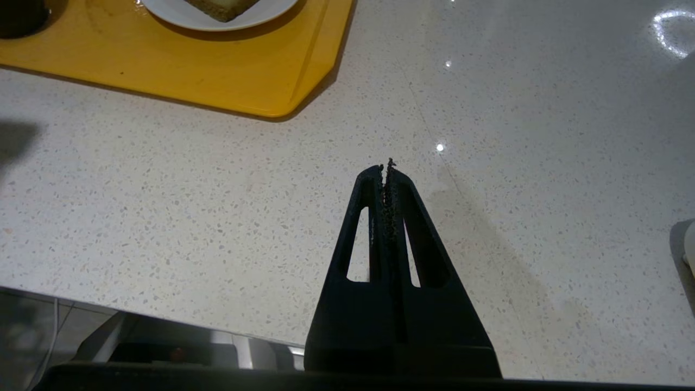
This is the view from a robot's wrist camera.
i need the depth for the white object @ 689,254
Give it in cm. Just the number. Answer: 30.9
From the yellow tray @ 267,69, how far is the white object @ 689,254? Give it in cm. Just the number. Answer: 43.6
